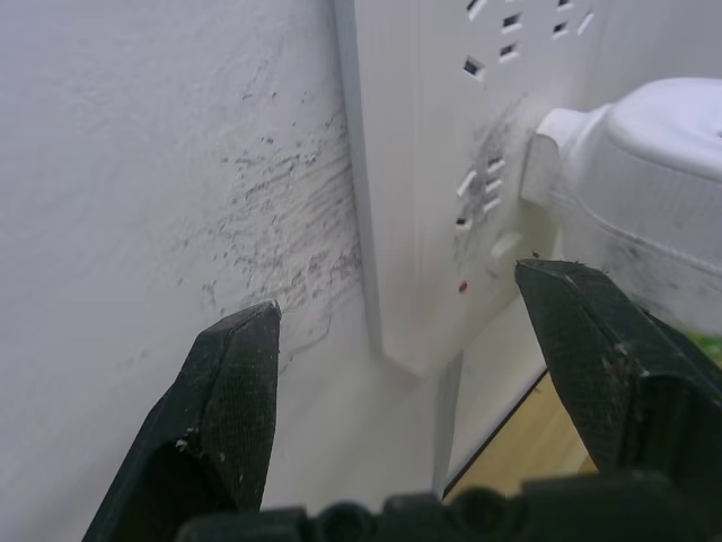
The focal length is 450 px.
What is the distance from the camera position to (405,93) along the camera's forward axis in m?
0.105

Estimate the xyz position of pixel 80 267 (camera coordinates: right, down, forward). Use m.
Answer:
(-0.057, -0.001, 0.090)

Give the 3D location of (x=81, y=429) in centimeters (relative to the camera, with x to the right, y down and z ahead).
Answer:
(-6.8, 3.9, 10.6)

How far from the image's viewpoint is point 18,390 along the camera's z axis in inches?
3.61

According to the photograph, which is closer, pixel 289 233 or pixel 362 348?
pixel 289 233

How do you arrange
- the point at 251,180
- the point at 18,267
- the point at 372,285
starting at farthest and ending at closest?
the point at 372,285
the point at 251,180
the point at 18,267

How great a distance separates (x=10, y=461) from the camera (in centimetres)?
9.7

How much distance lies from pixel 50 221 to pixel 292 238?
5.7 cm

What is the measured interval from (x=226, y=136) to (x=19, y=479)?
0.092 m

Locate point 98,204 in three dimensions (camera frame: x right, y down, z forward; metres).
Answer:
(-0.052, -0.013, 0.087)

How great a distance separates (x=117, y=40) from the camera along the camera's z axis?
7.8cm

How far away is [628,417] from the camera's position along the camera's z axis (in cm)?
6.3

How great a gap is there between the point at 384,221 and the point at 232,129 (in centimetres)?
4.9

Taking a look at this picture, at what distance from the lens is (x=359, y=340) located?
0.160 m

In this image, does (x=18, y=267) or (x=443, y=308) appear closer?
(x=18, y=267)

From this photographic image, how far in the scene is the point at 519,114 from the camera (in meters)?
0.129

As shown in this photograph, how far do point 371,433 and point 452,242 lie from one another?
103 mm

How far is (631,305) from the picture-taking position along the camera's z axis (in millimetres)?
72

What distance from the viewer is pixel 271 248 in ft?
0.394

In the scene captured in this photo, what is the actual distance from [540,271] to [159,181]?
0.267 feet

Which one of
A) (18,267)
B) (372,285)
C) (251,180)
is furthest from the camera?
(372,285)

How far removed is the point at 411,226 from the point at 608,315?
66 millimetres

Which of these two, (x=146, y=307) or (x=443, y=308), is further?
(x=443, y=308)
